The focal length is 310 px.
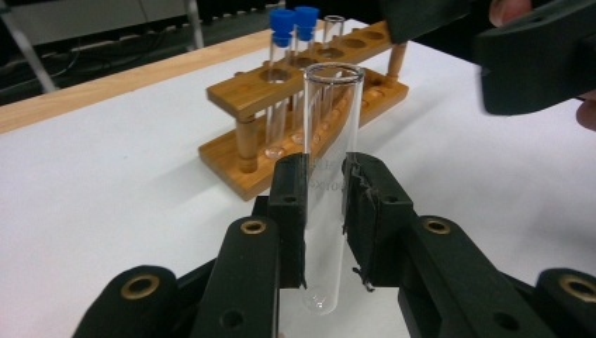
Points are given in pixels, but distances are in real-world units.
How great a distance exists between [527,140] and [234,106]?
1.013 ft

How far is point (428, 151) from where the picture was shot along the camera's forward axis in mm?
298

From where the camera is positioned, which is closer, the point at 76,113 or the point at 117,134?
the point at 117,134

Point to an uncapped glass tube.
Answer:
[329, 176]

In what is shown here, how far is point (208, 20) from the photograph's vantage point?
2161mm

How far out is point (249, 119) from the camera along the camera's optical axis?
8.25 inches

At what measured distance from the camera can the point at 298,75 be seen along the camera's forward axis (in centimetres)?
21.8

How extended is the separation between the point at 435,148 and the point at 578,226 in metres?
0.124

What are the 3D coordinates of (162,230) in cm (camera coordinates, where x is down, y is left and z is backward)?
(4.4, 9.8, -22.1)

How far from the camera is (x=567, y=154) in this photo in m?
0.303

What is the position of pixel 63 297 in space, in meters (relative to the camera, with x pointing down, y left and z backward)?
(0.078, 0.142, -0.183)

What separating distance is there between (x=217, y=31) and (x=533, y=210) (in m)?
2.229

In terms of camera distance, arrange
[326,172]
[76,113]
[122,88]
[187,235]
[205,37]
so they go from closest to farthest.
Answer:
[326,172] < [187,235] < [76,113] < [122,88] < [205,37]

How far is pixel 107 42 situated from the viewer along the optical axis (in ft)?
6.065

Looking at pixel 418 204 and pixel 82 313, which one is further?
pixel 418 204

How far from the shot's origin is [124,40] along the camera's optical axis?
1909mm

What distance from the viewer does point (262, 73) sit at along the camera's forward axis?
21.6 cm

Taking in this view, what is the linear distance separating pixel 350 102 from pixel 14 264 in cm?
24.7
